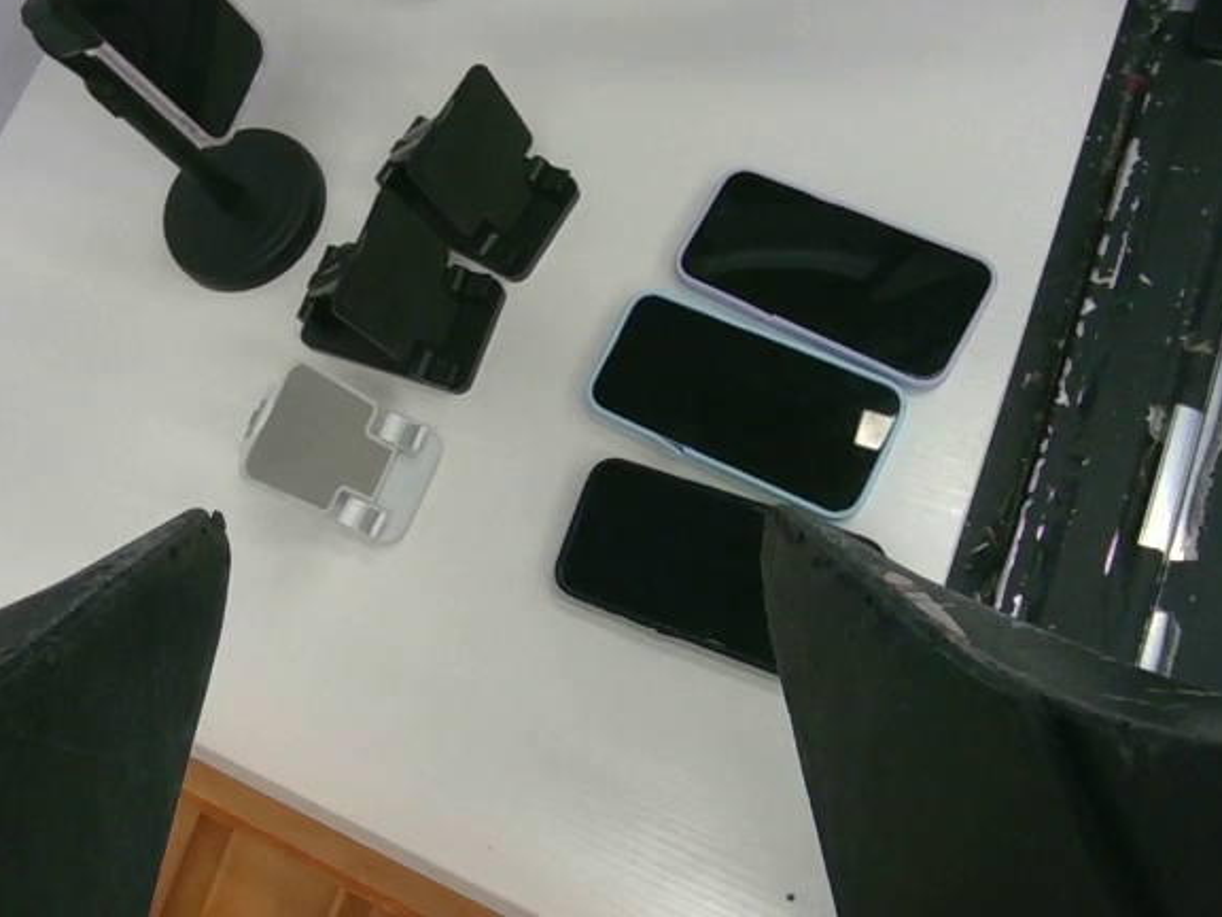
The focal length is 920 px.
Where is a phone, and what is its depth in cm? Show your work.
Position in the image: (822, 270)
Opposite edges: (703, 215), (969, 333)
Apparent span = √((969 - 703)² + (333 - 215)²) = 291 px
Physical span ≈ 14.8 cm
Depth = focal length × physical span / apparent span = 920 × 14.8 / 291 = 46.8 cm
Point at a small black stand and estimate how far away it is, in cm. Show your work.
Position in the image: (491, 196)
Opposite edges: (439, 234), (530, 130)
Apparent span = √((530 - 439)² + (234 - 130)²) = 138 px
Physical span ≈ 7.6 cm
Depth = focal length × physical span / apparent span = 920 × 7.6 / 138 = 50.7 cm
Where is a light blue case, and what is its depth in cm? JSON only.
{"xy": [735, 321], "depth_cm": 48.9}
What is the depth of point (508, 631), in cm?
47.5
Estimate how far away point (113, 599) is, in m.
0.105
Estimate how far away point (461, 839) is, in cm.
45.2
